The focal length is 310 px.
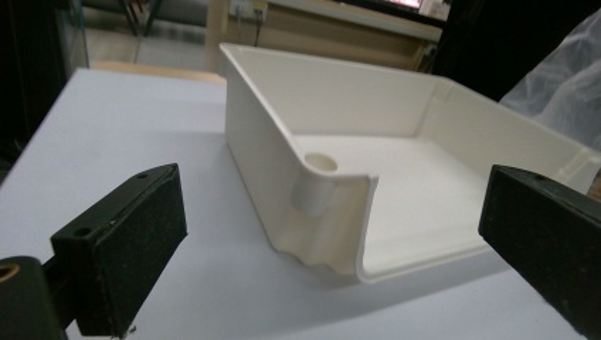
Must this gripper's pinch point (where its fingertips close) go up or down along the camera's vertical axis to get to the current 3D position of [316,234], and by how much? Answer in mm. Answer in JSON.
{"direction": "down", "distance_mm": 33}

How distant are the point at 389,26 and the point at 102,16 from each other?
2.77 meters

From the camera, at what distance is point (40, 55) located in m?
1.05

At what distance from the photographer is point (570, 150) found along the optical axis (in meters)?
0.28

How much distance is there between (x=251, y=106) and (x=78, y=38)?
180.2cm

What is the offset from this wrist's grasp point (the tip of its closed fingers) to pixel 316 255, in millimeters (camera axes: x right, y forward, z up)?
(0, 70, -49)

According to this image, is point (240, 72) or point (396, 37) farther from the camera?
point (396, 37)

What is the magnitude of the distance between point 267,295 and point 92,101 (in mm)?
276

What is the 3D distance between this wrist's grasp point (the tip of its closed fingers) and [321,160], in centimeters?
3.3

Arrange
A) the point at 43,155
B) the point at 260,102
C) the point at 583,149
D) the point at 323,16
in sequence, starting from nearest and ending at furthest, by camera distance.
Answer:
the point at 260,102
the point at 43,155
the point at 583,149
the point at 323,16

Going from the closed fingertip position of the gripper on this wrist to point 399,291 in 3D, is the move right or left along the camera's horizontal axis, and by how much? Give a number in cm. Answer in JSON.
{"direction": "right", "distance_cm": 5.4}

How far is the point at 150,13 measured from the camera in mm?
2951

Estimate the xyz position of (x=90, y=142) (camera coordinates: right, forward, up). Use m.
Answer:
(-0.177, 0.257, 0.023)

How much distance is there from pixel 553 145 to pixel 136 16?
11.887ft

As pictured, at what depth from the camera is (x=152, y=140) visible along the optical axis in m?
0.28

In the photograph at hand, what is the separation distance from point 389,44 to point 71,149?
1816 millimetres

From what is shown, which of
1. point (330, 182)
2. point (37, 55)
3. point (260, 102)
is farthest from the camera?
point (37, 55)

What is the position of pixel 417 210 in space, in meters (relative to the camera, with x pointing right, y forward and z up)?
(0.104, 0.275, -0.036)

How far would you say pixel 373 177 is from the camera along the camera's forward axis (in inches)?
5.46

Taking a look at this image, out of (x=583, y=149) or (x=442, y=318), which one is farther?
(x=583, y=149)

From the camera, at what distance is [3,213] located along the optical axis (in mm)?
182

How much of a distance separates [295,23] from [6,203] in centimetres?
151.9

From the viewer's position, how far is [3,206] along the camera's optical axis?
7.35 inches

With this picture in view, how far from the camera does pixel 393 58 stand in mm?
1840

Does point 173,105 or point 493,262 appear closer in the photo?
point 493,262

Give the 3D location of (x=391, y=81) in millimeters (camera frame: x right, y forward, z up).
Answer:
(106, 356, 103)

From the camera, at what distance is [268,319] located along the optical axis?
0.537 ft
